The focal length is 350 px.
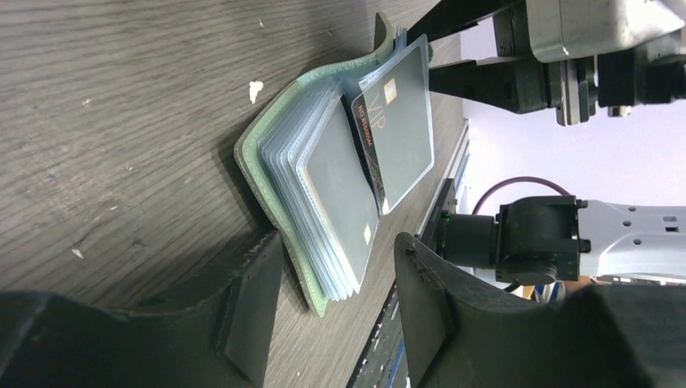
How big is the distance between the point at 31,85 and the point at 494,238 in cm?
39.0

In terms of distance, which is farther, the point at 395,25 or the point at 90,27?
the point at 395,25

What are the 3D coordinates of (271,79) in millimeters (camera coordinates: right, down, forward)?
(-30, -49, 146)

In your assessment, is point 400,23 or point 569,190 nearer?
point 400,23

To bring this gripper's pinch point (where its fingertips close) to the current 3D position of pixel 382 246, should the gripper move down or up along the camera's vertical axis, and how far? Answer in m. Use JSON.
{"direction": "down", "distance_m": 0.022}

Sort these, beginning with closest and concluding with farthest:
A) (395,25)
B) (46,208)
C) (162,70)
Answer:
(46,208) < (162,70) < (395,25)

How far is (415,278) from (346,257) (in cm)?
6.2

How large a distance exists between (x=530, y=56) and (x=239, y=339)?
0.160 meters

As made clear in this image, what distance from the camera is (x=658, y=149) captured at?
21.52 inches

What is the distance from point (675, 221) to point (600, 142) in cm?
33.1

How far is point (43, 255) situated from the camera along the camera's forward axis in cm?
7.8

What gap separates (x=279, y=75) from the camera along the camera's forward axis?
0.494 feet

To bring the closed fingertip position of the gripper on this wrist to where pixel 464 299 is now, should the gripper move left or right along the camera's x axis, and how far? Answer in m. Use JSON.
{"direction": "right", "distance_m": 0.028}

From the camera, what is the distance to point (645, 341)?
0.031m

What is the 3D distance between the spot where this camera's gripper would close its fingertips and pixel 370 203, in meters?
0.048

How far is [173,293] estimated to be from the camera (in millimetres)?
80

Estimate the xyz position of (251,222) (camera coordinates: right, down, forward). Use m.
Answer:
(-0.036, 0.011, 0.140)

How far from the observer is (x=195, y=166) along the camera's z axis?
114 millimetres

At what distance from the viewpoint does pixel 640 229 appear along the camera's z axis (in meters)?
0.309

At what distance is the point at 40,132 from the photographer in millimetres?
77

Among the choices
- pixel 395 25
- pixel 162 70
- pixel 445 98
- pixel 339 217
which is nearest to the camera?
pixel 162 70

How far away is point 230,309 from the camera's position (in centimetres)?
7.8

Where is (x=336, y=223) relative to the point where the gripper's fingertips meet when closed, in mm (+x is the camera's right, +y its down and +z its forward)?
(0, -6, 3)

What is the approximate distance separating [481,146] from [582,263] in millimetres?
383

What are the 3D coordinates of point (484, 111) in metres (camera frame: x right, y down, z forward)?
(0.260, -0.156, 0.638)

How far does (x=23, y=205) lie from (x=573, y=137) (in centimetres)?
70.4

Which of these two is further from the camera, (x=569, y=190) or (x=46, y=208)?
(x=569, y=190)
